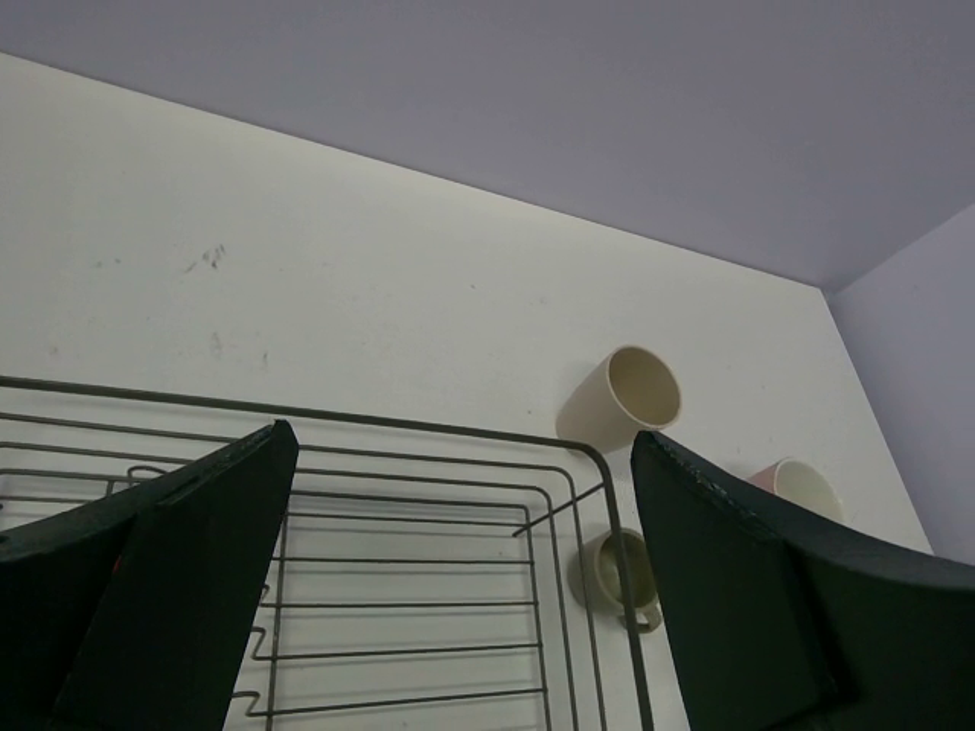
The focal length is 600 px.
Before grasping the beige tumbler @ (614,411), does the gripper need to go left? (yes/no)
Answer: No.
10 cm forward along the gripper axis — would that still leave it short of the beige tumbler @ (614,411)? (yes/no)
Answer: Yes.
